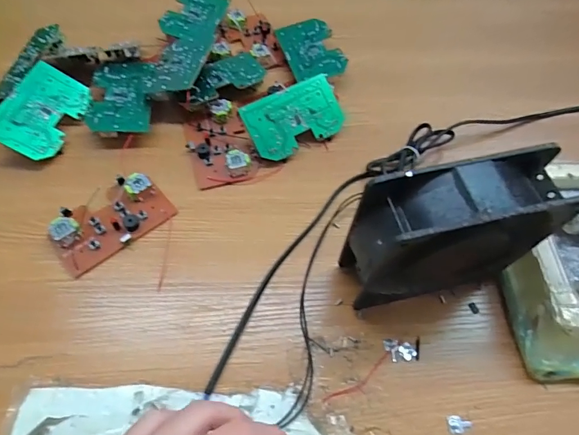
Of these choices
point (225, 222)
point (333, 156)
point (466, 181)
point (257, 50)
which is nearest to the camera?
point (466, 181)

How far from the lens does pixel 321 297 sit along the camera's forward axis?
1.008 ft

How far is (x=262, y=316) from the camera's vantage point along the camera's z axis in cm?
29.9

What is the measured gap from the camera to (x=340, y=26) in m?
0.513

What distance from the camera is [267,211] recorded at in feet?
1.119

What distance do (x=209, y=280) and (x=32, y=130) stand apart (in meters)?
0.211

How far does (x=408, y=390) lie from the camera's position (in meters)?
0.274

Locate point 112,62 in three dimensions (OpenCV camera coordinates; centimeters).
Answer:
(-17.6, -15.4, 40.7)

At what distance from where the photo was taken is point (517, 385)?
11.04 inches

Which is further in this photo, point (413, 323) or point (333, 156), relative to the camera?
point (333, 156)

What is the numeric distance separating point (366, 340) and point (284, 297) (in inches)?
2.60

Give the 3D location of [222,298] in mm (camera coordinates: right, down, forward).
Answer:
(-50, 60, 303)

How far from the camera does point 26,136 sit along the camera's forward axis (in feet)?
1.157

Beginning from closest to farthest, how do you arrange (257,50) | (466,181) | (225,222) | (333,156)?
(466,181), (225,222), (333,156), (257,50)

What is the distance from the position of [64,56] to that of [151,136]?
118 mm

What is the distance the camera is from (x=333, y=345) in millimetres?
288

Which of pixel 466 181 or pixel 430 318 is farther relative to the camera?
pixel 430 318

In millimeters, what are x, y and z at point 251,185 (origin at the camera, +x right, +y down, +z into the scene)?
(-33, -28, 355)

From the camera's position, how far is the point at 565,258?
29.8 cm

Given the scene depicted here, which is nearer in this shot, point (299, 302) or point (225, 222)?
point (299, 302)

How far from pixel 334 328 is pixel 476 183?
0.465 feet

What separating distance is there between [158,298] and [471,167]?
0.230 meters

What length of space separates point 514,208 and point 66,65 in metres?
0.402
